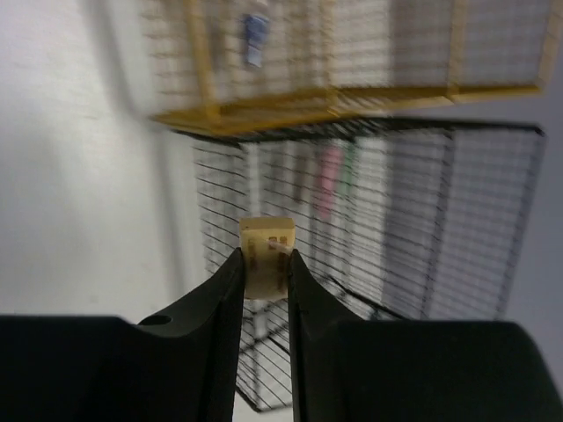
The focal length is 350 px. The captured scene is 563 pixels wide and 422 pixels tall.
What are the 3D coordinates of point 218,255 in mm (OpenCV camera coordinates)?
(-70, 43, 383)

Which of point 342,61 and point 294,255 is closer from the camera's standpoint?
point 294,255

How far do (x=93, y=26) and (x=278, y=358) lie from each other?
1.453 ft

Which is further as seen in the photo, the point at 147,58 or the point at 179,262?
the point at 179,262

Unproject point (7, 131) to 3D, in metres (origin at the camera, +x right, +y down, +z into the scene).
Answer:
(-0.194, -0.060, 0.241)

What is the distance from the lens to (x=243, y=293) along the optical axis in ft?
0.440

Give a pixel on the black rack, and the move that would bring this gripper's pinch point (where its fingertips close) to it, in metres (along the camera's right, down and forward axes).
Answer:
(396, 220), offset (0.211, -0.010, 0.465)

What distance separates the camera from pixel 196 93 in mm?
320

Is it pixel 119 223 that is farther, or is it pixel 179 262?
pixel 179 262

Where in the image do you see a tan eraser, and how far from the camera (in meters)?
[268, 236], 0.132 meters

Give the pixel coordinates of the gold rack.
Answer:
(264,105)

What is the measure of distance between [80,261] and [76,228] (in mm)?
30

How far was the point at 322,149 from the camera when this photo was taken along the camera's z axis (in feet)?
1.385

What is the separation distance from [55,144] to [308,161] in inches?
10.25

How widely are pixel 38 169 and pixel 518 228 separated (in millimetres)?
551

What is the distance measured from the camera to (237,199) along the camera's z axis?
1.244 feet

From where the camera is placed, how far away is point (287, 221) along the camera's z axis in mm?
137

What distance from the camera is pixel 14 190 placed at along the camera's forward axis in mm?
252

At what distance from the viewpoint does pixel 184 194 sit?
0.340m

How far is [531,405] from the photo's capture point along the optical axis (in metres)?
0.029
